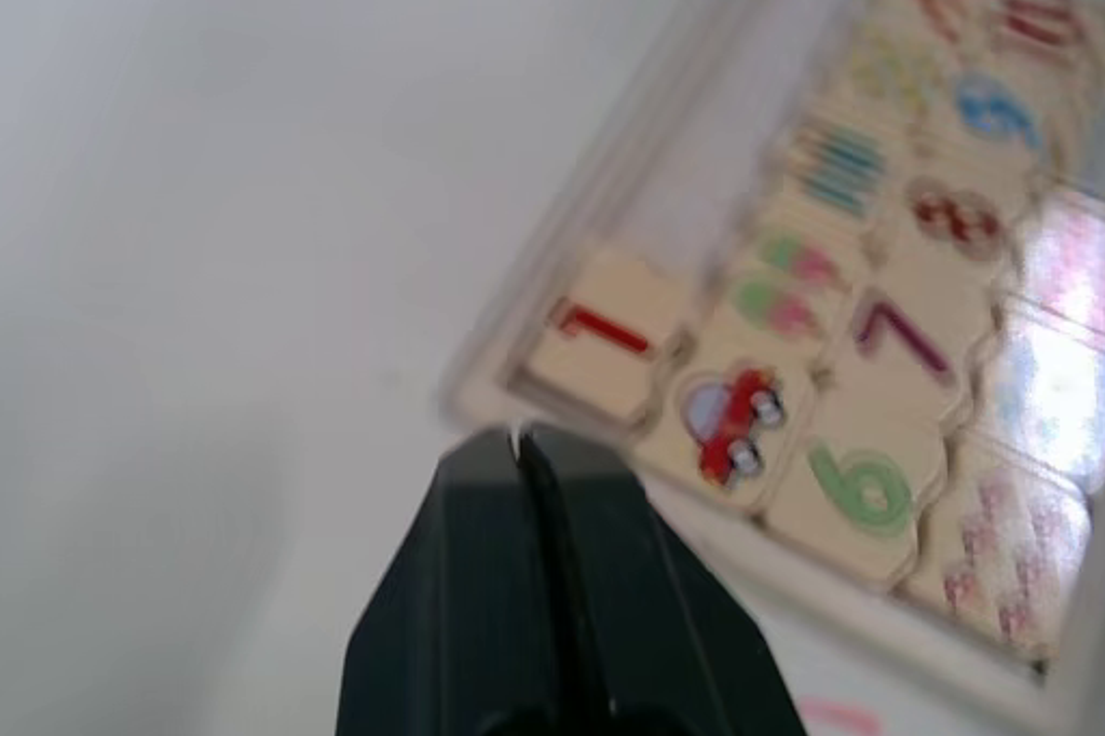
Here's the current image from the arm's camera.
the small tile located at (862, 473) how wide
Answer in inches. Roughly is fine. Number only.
1
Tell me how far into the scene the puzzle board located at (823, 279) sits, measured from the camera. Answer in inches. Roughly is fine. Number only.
7
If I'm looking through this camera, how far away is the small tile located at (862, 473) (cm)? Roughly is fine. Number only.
16
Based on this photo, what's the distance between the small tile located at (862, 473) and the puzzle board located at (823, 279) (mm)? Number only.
42
